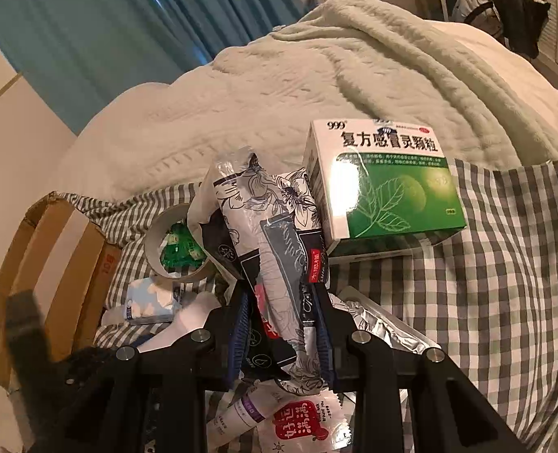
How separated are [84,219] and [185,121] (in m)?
0.267

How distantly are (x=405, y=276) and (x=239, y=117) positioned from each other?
11.68 inches

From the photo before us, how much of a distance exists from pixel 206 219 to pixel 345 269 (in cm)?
12.8

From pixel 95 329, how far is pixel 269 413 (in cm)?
28.3

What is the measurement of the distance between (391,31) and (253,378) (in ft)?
1.518

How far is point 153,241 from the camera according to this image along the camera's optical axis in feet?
0.812

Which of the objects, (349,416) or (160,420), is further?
(349,416)

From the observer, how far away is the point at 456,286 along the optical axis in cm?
15.5

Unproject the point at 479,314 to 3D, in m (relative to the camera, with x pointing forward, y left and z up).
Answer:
(0.135, -0.148, -0.066)

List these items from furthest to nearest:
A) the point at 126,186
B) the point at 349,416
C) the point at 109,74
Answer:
the point at 109,74 → the point at 126,186 → the point at 349,416

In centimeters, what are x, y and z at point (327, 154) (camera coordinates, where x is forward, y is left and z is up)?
(12.9, -2.5, 3.8)

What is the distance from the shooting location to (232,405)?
0.156m

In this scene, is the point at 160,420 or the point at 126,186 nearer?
the point at 160,420

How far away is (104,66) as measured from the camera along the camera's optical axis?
908mm

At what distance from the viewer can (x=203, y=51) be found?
1.800m

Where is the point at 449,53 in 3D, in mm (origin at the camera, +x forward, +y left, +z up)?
(218, -227, 230)

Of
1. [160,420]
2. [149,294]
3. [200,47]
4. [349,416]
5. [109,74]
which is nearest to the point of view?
[160,420]

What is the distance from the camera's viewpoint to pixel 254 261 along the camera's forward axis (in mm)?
107

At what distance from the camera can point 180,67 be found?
1.475m

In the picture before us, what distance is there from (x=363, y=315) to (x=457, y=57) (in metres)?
0.336

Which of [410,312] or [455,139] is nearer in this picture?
[410,312]

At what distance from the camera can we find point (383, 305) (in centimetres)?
17.3

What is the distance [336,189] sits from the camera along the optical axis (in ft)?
0.407
